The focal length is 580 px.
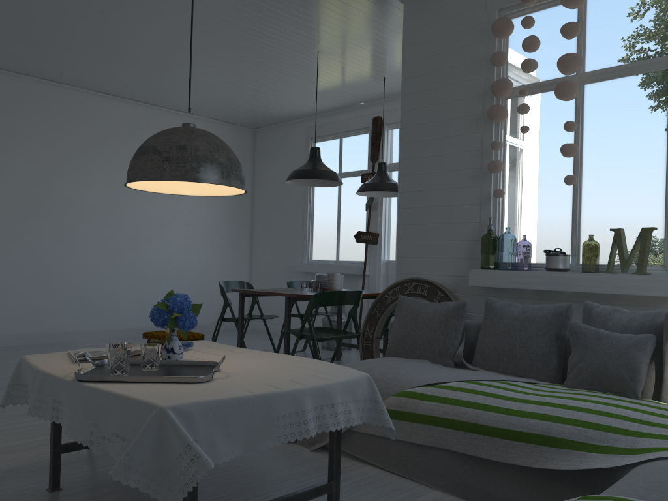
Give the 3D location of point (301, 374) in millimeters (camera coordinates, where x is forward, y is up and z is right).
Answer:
(2708, -533, -154)

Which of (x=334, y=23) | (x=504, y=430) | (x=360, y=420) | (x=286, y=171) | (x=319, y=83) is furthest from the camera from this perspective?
(x=286, y=171)

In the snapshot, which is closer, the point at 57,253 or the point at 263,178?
the point at 57,253

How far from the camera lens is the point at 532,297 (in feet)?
14.4

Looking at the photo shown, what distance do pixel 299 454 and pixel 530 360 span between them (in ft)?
5.28

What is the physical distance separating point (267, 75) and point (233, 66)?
0.52 meters

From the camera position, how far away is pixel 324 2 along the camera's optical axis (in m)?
5.40

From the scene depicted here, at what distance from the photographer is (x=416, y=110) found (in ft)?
17.0

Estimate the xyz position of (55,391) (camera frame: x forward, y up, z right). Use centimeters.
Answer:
(254, -57, -122)

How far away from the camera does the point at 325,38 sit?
626 cm

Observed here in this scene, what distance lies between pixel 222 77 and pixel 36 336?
4383 mm

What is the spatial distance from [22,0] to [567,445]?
6006 mm

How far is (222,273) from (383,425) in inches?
308

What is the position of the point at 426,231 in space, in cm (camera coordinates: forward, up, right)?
(507, 26, 81)

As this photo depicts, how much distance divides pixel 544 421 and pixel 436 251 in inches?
89.6

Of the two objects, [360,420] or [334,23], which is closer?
[360,420]

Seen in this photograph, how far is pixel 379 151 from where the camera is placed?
8516 mm

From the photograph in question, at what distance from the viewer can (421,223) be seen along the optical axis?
511 cm

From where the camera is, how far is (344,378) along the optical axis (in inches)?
105

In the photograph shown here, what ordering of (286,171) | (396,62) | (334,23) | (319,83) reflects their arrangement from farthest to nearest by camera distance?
(286,171) → (319,83) → (396,62) → (334,23)

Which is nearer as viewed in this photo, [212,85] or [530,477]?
[530,477]

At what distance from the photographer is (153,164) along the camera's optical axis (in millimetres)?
2650

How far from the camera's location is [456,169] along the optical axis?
4.87 m
